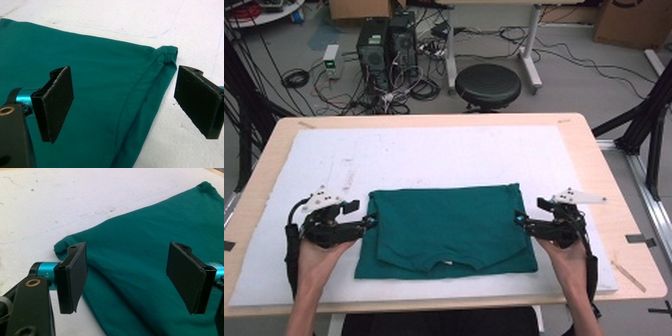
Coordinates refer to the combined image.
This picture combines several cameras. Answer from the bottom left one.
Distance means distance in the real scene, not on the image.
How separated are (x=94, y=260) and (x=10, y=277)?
91 millimetres

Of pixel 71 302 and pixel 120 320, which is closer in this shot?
pixel 71 302

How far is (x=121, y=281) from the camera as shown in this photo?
169mm

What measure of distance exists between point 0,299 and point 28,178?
304 millimetres

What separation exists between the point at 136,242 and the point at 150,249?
0.074 ft

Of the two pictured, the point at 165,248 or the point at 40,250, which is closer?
the point at 40,250

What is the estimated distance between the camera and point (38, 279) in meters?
0.072

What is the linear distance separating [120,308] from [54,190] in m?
0.243

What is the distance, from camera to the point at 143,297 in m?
0.158

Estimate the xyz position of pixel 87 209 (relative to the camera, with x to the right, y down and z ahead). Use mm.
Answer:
(-42, -72, 260)

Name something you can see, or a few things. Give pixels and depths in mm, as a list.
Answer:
- cloth (161, 231): 238 mm

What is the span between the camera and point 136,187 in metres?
0.339

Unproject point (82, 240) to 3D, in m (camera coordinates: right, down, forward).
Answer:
(-0.038, -0.015, 0.196)

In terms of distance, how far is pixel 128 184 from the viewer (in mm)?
342

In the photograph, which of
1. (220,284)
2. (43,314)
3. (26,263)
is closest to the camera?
(43,314)

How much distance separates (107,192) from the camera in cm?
30.7

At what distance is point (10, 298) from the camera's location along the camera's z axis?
0.070 meters

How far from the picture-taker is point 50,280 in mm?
83
